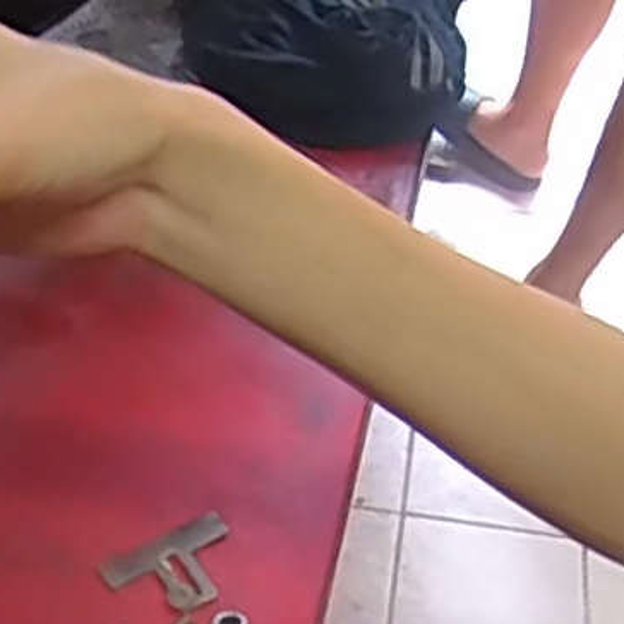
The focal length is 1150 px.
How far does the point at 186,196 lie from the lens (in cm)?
32.2

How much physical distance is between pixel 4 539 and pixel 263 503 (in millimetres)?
145

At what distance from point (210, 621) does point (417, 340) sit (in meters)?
0.28

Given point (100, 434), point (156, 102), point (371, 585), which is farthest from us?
point (371, 585)

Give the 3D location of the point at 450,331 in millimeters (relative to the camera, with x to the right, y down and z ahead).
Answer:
(43, 6, 354)

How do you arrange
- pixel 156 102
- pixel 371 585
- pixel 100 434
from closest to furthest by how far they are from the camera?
pixel 156 102
pixel 100 434
pixel 371 585

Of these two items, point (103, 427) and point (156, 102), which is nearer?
point (156, 102)

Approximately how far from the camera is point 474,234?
71.92 inches

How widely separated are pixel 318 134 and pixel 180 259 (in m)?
0.62

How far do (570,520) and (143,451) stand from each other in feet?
1.14

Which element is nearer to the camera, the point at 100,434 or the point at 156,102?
the point at 156,102

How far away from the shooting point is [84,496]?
2.154ft

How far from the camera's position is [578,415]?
0.37 meters

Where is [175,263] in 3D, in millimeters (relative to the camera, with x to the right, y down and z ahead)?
(-39, -14, 335)

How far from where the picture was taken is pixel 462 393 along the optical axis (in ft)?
1.19

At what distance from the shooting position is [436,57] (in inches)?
37.35

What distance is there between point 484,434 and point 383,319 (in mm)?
53

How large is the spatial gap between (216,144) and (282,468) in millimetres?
355

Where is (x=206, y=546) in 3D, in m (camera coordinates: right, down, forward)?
(-0.057, 0.127, 0.613)

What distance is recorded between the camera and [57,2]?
2.062ft

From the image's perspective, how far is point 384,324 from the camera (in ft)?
1.15

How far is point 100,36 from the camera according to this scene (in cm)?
107.3
